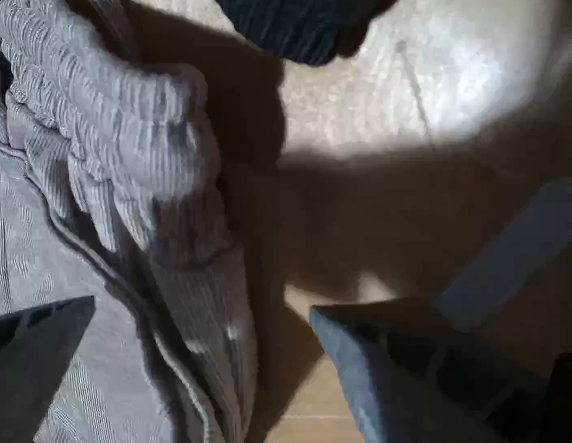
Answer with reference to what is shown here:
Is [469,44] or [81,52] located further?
[81,52]

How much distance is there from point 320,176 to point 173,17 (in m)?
0.067

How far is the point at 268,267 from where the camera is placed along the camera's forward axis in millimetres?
123

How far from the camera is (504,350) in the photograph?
8.8 centimetres

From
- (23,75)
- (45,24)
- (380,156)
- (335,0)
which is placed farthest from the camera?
(23,75)

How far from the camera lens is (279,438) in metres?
0.150

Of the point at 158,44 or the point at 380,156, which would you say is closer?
the point at 380,156

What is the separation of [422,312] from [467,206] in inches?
1.14

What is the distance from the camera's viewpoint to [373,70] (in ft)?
0.276

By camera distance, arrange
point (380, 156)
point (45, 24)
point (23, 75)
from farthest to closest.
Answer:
point (23, 75) > point (45, 24) > point (380, 156)

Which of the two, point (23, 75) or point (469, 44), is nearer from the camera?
point (469, 44)

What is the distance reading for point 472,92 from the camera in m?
0.075

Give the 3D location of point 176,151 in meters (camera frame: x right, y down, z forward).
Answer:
(-0.023, -0.015, 0.083)

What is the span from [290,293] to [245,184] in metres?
0.035

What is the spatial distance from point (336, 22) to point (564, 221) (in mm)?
55

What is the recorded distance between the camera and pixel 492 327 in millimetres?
88

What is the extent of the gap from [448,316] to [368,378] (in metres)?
0.024

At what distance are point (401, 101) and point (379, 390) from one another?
6.0cm

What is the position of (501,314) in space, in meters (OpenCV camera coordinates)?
(0.046, 0.020, 0.086)

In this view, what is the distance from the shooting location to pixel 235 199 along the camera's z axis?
0.122m

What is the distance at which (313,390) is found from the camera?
0.130 meters

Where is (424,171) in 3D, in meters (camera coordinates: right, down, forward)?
(0.029, -0.010, 0.086)

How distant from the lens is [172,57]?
0.384 feet
